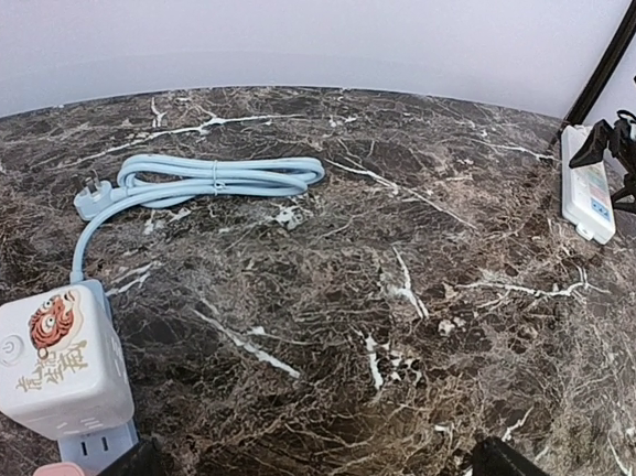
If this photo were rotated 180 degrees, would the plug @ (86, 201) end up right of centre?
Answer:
yes
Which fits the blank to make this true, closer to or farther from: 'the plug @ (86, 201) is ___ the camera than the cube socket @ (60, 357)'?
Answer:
farther from
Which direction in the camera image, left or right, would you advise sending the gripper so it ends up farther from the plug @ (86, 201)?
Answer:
right
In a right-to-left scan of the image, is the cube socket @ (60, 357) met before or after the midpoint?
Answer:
after
